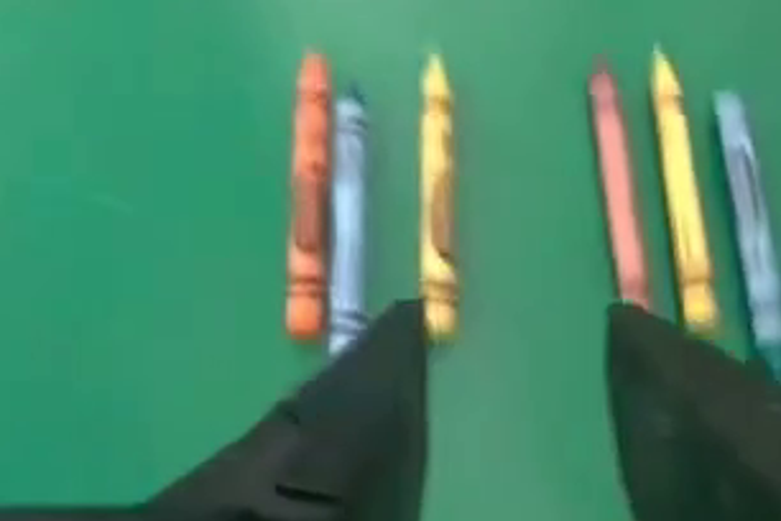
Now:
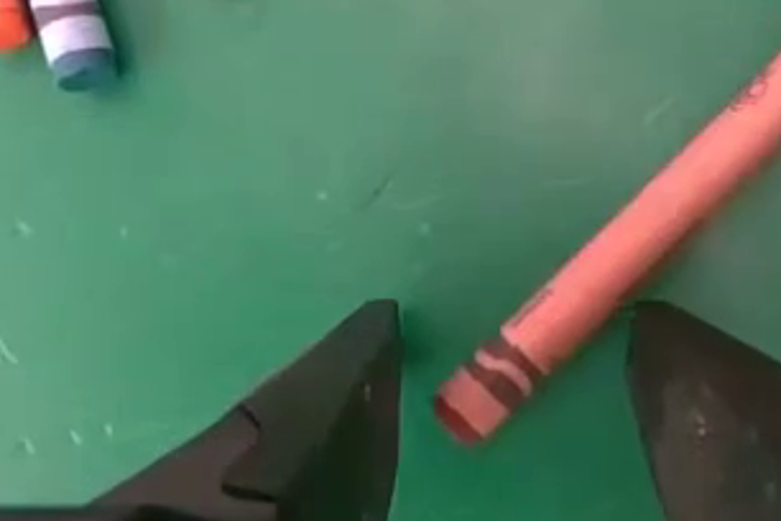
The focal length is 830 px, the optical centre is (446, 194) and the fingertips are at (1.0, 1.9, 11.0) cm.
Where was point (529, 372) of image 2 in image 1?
out of view
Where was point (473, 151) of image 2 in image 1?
[550, 477]
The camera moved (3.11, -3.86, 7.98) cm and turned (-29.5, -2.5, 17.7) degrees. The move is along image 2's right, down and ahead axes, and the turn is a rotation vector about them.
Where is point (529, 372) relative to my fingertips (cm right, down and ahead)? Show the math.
In image 1: out of view, so can't triangulate
Depth by eye ≈ 9.9 cm
Right of the camera = (x − centre x) × depth ÷ focal length = (529 − 446) × 9.9 ÷ 830 = 1.0 cm
Down from the camera = (y − centre y) × depth ÷ focal length = (372 − 194) × 9.9 ÷ 830 = 2.1 cm
Offset = (right, down, depth) − fingertips = (1.0, 2.1, 9.9) − (1.0, 1.9, 11.0) = (0.0, 0.2, -1.1) cm
Would the fingertips close on that exact spot? yes
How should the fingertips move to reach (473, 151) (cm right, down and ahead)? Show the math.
In image 1: (550, 477)
Lens distortion: small
Without the rotation = (550, 477) rotated by (29.5, 2.5, -17.7) degrees = (598, -5)
Parallax in y = -5 − 151 = -156 px
Pixels from centre = -5 − 194 = -199 px
Depth = (focal length × move down − pixels from centre × move ahead) ÷ parallax = (830 × (-3.86) − (-199) × 7.98) ÷ (-156) = (-3203.8 − (-1588.02)) ÷ (-156) = -1615.78 ÷ (-156) = 10.4 cm
Right of the camera = (x − centre x) × depth ÷ focal length = (473 − 446) × 10.4 ÷ 830 = 0.3 cm
Down from the camera = (y − centre y) × depth ÷ focal length = (151 − 194) × 10.4 ÷ 830 = -0.5 cm
Offset = (right, down, depth) − fingertips = (0.3, -0.5, 10.4) − (1.0, 1.9, 11.0) = (-0.7, -2.4, -0.6) cm
Would the fingertips close on that exact spot? no
